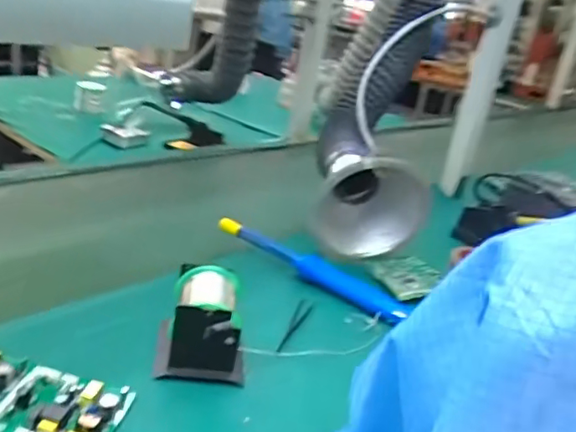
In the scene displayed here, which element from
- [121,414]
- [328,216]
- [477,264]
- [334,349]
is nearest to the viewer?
[477,264]

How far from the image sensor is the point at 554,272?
0.669 ft

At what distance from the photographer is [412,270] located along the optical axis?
841 millimetres

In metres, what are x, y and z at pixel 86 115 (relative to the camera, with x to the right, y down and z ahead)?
(-0.533, -0.265, 1.478)

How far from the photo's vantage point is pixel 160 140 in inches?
54.24

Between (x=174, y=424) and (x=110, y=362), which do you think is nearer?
(x=174, y=424)

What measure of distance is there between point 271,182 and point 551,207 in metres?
0.60

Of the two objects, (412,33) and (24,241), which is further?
(412,33)

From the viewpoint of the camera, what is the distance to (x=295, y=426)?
1.812ft

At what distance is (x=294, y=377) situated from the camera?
601mm

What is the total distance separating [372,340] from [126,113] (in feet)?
3.72

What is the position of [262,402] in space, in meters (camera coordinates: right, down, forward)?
(-0.025, 0.184, 0.555)

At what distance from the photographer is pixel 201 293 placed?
1.935 feet

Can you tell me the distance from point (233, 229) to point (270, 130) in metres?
0.95

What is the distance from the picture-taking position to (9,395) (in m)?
0.47

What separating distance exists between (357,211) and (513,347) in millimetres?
742

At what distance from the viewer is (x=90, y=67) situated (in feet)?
5.11

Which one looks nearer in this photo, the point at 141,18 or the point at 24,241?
the point at 141,18

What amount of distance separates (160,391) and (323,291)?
28.6 cm

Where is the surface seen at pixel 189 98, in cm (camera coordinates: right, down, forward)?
(-27.2, -32.5, 155.1)

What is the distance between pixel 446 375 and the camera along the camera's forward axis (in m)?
0.24

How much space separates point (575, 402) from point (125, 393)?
1.346 ft

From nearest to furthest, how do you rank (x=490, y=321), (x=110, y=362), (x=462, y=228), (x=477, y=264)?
(x=490, y=321) → (x=477, y=264) → (x=110, y=362) → (x=462, y=228)
